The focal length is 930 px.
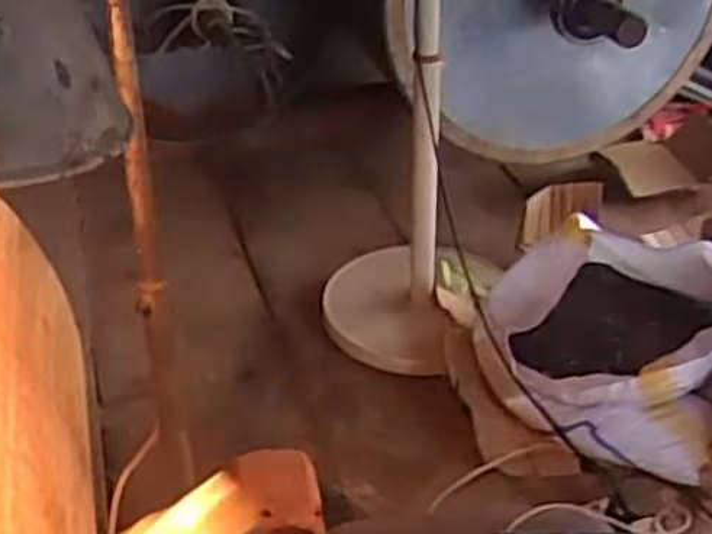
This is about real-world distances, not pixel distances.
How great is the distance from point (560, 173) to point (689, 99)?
0.335m

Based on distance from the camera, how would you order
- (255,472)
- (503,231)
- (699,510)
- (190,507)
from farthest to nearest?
(503,231)
(699,510)
(255,472)
(190,507)

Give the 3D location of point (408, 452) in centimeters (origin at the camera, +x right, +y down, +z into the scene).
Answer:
(7.2, 25.6, 129.0)

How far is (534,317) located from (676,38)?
677 mm

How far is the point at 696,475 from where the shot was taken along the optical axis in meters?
1.207

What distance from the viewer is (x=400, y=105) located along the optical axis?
81.63 inches

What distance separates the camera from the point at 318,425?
1.337m

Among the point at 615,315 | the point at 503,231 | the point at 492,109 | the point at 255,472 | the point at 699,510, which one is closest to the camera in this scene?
the point at 255,472

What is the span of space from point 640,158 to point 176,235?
2.950 feet

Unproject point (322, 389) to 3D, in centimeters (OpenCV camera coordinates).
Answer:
(-5.0, 18.3, 138.4)

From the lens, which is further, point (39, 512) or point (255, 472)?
point (255, 472)

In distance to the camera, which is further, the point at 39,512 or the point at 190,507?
the point at 39,512

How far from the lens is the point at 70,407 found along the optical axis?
0.676 metres

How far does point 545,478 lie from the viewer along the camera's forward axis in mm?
1203

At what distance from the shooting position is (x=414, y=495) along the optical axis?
4.026 feet

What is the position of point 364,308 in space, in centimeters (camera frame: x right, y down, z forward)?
(1.4, 6.6, 147.3)

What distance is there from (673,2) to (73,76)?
1614 millimetres

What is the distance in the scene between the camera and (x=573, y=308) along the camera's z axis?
1368 mm

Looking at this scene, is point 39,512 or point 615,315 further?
point 615,315

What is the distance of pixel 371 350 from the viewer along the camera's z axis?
1.431 metres

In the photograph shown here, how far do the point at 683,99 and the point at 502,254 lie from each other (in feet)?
1.587

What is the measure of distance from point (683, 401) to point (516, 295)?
0.911 feet

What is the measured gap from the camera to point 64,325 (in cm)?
73.0
